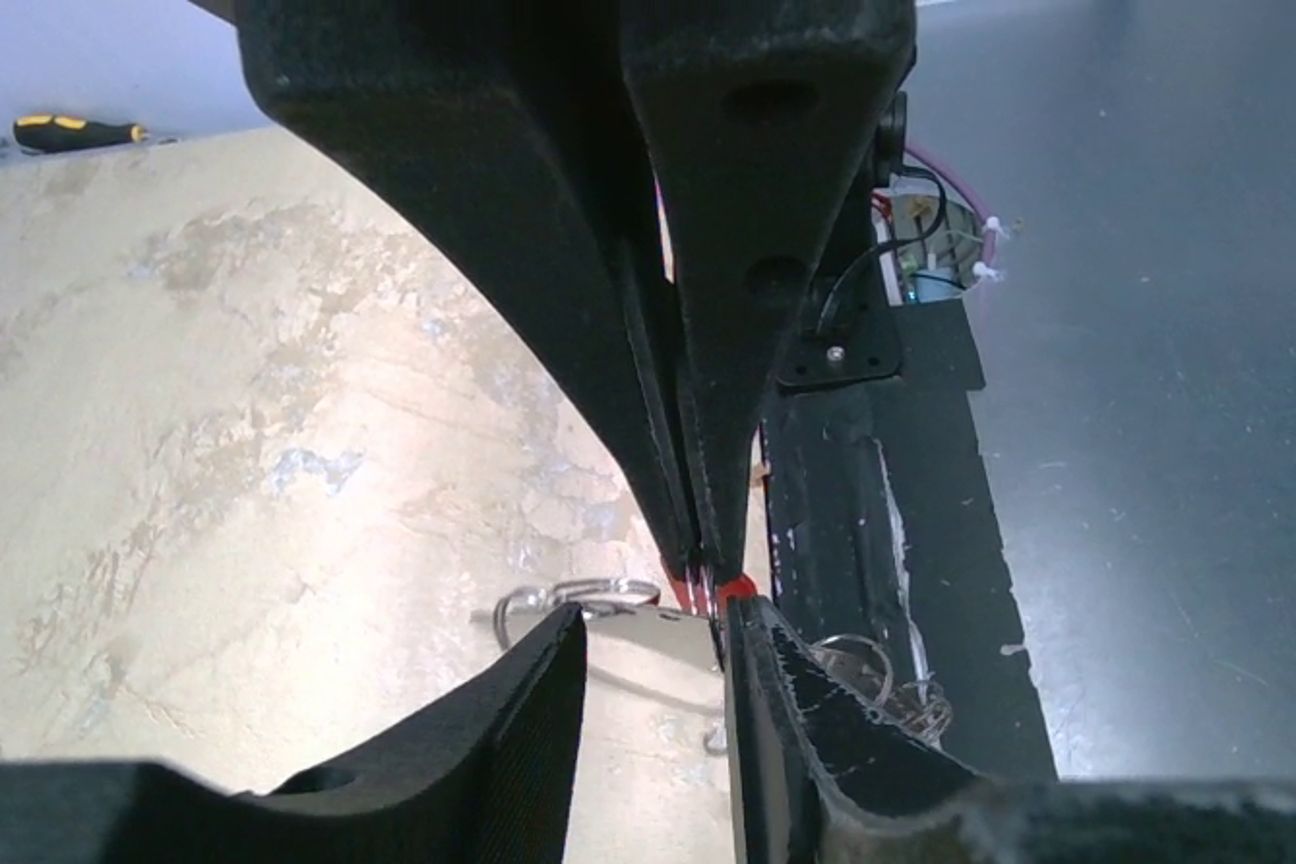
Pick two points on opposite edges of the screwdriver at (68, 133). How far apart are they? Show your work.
Actual size ≈ 11.2 cm
Endpoints: (14, 133), (146, 133)
Size in the image = 146 - 14 = 132 px
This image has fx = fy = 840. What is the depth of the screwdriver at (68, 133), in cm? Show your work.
Distance from the camera = focal length · actual size / size in the image = 840 · 11.2 / 132 = 71.3 cm
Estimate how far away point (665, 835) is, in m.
0.361
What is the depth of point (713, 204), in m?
0.082
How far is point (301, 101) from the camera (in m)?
0.062
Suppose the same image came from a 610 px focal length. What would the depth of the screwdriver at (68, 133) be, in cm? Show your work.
Distance from the camera = focal length · actual size / size in the image = 610 · 11.2 / 132 = 51.8 cm
